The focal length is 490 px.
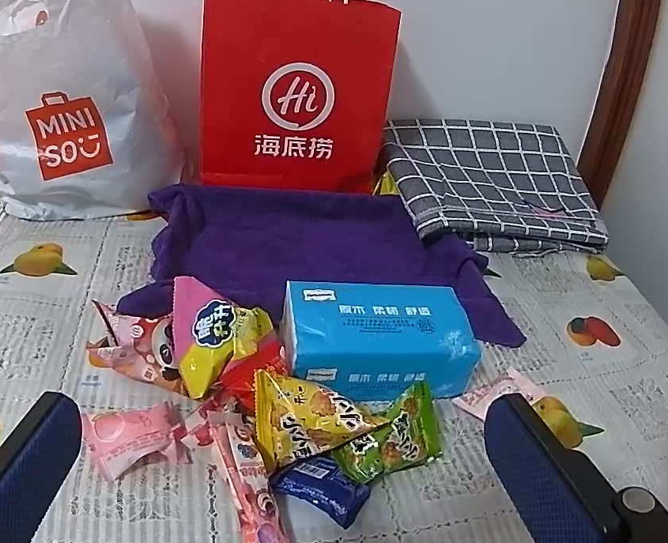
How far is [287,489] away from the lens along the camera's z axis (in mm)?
296

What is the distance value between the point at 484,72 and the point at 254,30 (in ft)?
1.283

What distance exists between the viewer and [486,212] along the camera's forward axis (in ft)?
1.974

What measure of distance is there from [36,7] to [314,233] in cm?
40.3

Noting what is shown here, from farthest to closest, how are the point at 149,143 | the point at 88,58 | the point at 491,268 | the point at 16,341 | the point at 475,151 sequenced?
1. the point at 475,151
2. the point at 491,268
3. the point at 149,143
4. the point at 88,58
5. the point at 16,341

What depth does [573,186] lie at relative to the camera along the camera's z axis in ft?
2.350

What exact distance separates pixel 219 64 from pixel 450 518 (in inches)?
19.44

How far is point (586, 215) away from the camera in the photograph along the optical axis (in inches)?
26.62

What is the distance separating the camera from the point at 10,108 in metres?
0.433

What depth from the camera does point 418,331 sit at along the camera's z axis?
385mm

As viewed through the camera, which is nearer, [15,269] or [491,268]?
[15,269]

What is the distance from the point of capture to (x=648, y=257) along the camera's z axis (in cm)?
72.6

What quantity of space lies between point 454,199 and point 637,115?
44.9 centimetres

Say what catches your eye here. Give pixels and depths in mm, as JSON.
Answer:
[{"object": "red paper bag", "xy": [297, 89], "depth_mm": 532}, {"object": "white plastic bag", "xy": [56, 89], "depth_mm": 427}, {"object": "blue tissue pack", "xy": [376, 334], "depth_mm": 375}]

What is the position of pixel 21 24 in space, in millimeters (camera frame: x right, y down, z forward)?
(-303, -245, 361)

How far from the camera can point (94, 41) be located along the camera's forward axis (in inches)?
15.90

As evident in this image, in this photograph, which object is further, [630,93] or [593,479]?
[630,93]

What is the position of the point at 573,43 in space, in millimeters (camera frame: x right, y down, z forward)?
(417, -379, 688)
